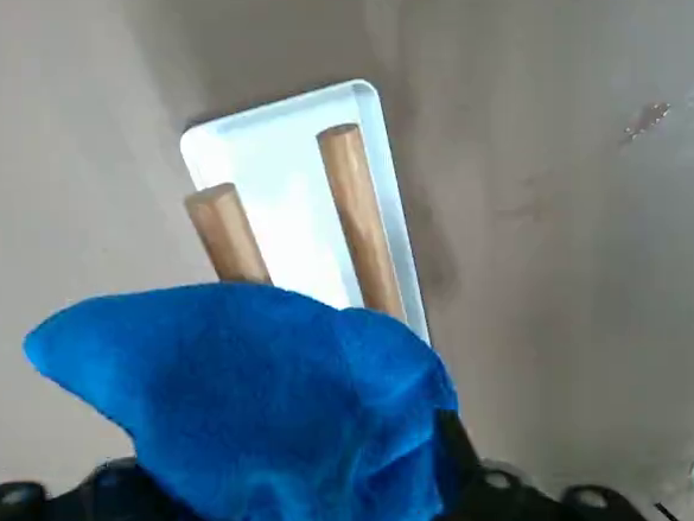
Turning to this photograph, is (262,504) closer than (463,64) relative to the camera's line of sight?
Yes

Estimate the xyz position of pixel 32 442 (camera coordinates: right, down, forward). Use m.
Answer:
(-0.232, 0.134, 0.332)

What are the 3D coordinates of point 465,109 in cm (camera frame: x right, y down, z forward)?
(6.6, -8.3, 25.7)

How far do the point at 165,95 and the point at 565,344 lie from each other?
0.316 meters

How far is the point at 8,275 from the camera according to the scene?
273mm

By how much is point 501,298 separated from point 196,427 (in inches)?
9.91

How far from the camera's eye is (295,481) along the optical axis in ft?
0.384

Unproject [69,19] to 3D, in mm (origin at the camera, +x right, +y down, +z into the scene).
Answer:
(-131, -114, 219)

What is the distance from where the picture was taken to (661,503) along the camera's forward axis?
454mm

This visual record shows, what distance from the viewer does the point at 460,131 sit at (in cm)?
26.2

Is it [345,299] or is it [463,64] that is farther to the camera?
[345,299]

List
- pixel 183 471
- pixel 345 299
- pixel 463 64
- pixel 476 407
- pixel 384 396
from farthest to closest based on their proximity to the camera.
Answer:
pixel 476 407 → pixel 345 299 → pixel 463 64 → pixel 384 396 → pixel 183 471

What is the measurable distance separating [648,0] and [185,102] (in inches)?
9.65

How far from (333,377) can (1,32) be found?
22.8cm

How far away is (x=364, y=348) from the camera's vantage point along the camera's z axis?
0.478 ft

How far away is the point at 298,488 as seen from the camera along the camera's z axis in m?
0.117

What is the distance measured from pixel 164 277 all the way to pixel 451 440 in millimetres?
219

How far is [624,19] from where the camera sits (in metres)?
0.244

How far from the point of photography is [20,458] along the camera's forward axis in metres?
0.339

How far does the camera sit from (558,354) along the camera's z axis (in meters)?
0.347

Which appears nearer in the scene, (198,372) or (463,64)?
(198,372)

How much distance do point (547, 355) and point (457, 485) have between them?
27.0 cm

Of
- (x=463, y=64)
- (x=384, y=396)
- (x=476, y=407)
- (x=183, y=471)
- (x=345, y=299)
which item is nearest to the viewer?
(x=183, y=471)
